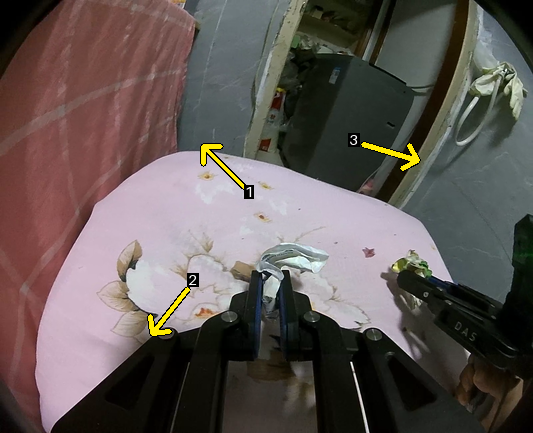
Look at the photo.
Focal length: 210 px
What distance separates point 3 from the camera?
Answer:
0.687 m.
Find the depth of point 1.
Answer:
0.571 m.
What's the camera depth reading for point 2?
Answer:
0.093 m.
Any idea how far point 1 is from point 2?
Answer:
0.581 m.
